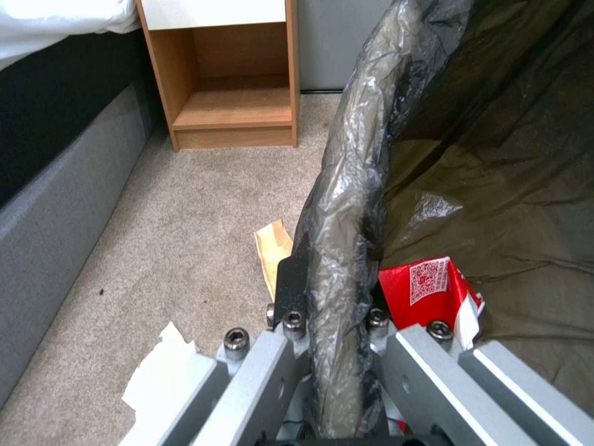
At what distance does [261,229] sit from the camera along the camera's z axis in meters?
0.68

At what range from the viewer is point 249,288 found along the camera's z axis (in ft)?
1.91

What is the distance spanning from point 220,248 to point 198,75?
1.823ft

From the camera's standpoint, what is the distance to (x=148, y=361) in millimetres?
496

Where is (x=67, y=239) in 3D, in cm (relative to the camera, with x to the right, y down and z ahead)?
(-45.6, 2.7, 59.3)

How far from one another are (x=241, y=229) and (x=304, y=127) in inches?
14.14

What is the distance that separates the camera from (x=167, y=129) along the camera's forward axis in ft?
3.07

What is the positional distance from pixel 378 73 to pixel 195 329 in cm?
50.5

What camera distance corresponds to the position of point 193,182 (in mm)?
786

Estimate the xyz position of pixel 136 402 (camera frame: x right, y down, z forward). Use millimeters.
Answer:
(-248, 210, 461)

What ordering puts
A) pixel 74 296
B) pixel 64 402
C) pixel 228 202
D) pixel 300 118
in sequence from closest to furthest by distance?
pixel 64 402 < pixel 74 296 < pixel 228 202 < pixel 300 118

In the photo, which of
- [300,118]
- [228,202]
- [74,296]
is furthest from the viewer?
[300,118]

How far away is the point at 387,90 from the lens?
4.43 inches

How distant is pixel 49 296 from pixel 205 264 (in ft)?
0.92

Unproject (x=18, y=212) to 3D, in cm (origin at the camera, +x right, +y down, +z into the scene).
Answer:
(-46.9, -1.0, 50.4)

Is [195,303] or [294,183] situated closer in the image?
[195,303]

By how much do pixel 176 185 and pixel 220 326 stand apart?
14.39 inches

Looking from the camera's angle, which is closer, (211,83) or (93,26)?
(93,26)

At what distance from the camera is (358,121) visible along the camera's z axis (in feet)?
0.36

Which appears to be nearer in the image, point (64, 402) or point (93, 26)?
point (64, 402)

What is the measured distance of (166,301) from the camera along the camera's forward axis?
0.57 metres

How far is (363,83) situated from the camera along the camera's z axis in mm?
113

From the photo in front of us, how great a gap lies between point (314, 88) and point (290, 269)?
38.06 inches
